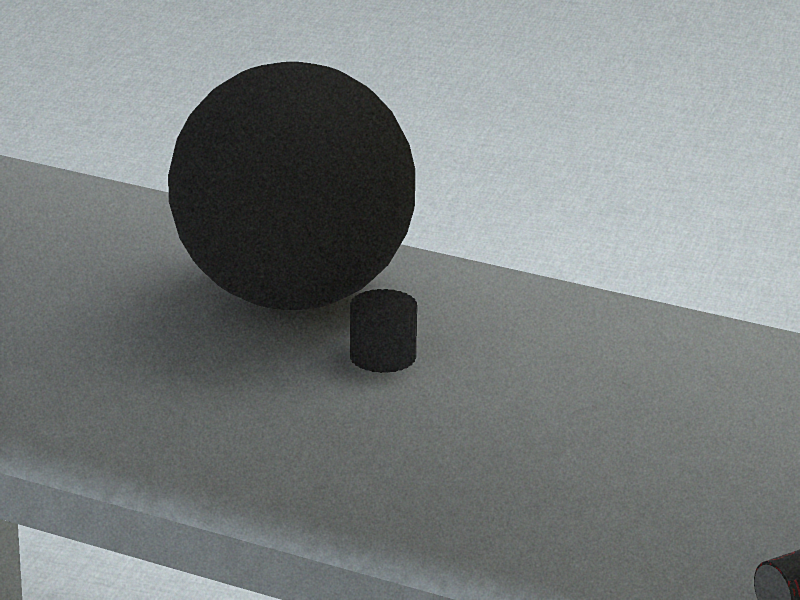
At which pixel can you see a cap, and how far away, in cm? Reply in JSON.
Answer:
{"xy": [383, 330], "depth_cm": 66.1}

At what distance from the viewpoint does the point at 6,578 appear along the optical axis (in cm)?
84.9

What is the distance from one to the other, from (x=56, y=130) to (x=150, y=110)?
0.057m

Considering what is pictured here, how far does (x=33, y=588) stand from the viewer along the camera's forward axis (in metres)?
0.995

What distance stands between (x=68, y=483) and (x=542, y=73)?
89.9 centimetres

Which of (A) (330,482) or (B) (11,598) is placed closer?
(A) (330,482)

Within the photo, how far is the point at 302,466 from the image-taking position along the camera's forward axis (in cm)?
62.3

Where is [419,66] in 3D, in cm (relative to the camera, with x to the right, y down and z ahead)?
(1.1, -13.6, 148.7)

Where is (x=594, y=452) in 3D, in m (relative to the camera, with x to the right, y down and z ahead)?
(0.048, 0.038, 0.631)

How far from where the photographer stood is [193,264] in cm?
72.1

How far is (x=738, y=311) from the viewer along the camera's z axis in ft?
3.989

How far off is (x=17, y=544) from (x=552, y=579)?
316mm

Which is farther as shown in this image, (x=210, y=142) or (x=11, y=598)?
(x=11, y=598)

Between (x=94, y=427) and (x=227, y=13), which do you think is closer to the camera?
(x=94, y=427)

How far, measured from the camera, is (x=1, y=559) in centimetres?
84.4

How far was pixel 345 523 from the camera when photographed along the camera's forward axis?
0.600 m

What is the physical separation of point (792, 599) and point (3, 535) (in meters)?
0.356

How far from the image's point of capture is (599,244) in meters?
1.279
